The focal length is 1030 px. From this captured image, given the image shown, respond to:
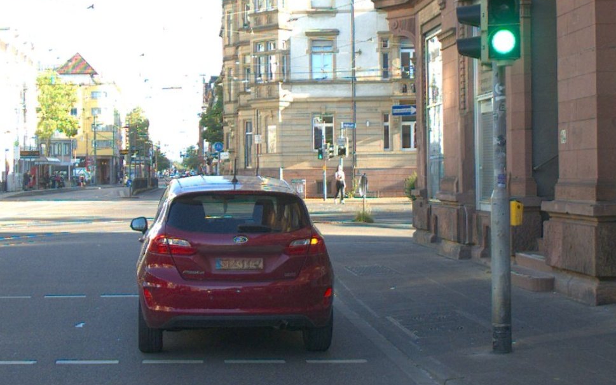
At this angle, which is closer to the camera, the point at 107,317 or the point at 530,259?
the point at 107,317

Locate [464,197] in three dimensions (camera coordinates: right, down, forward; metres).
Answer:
(2.44, 0.08, 16.20)

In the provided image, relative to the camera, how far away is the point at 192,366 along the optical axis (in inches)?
323

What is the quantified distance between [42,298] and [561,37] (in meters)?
6.83

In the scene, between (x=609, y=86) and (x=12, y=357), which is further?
(x=609, y=86)

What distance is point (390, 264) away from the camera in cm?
1595

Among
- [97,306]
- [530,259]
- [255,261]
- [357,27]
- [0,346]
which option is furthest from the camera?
[357,27]

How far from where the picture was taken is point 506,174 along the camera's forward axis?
14.0 meters

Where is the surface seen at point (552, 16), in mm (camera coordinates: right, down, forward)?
(3256, -2241, 13791)

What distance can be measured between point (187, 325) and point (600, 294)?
483cm

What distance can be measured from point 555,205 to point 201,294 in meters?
5.44

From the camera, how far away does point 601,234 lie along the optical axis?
10.8 meters

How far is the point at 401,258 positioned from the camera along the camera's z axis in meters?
16.9

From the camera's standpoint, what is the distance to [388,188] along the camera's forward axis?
193 feet

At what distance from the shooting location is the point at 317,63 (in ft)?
195

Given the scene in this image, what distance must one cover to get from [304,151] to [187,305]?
168 ft

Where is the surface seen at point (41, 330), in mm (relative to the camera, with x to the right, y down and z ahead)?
(-2571, 1271, 9844)

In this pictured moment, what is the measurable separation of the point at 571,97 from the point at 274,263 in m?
5.04

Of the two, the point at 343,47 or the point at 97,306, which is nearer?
the point at 97,306

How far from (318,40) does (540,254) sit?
153 feet

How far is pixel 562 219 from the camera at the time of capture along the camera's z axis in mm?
11969

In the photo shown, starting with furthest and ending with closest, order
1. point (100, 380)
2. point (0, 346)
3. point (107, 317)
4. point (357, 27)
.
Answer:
point (357, 27), point (107, 317), point (0, 346), point (100, 380)

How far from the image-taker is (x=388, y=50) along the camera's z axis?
58754 mm
